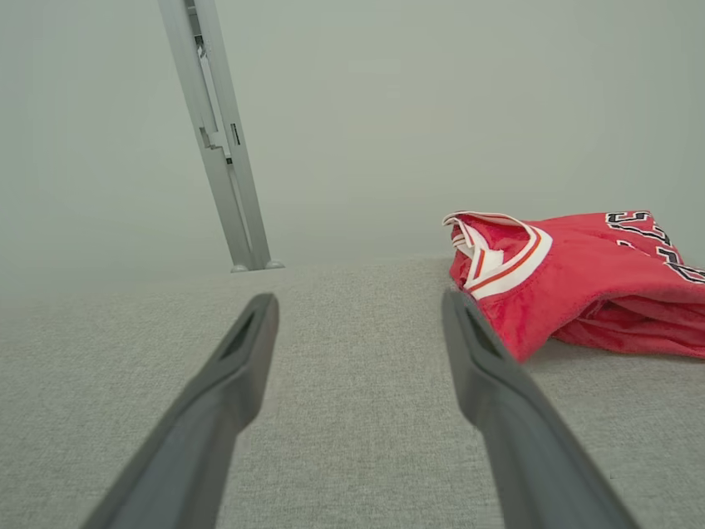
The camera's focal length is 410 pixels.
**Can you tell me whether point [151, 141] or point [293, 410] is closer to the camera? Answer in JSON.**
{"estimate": "point [293, 410]"}

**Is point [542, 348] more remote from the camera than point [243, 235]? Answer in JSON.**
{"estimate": false}

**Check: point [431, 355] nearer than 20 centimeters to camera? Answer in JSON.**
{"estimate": false}

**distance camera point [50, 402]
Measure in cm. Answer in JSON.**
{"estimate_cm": 29.9}

